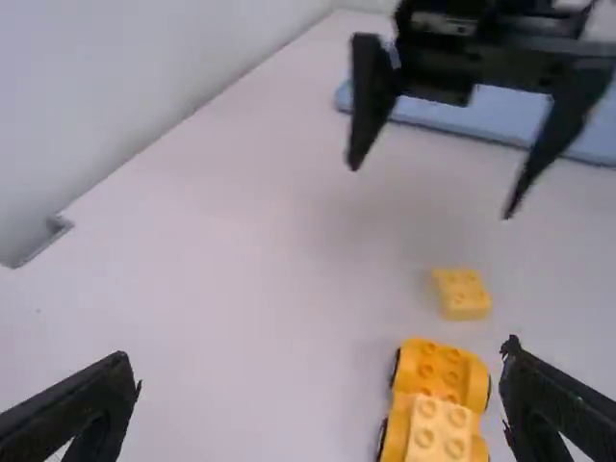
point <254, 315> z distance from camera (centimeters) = 30.3
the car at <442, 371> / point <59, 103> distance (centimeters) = 43.5
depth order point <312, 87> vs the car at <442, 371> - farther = point <312, 87>
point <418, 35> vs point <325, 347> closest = point <418, 35>
